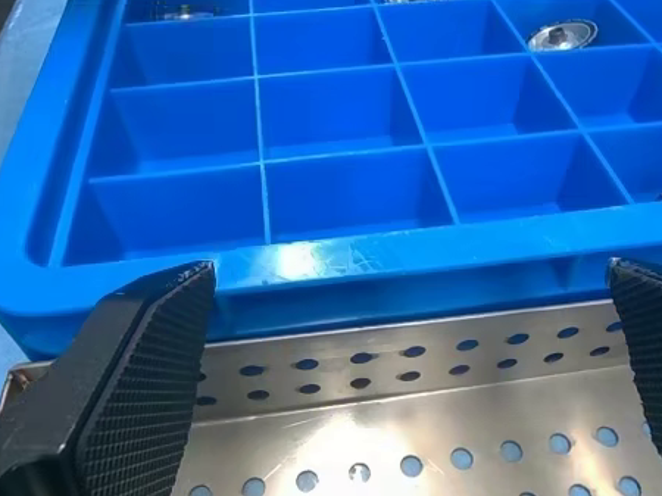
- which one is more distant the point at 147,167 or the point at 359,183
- the point at 147,167
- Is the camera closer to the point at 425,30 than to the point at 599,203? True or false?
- false
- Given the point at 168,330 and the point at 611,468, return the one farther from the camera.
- the point at 611,468
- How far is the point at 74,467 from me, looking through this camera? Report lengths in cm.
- 5.9 centimetres
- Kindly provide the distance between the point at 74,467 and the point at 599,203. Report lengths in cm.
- 18.5 centimetres
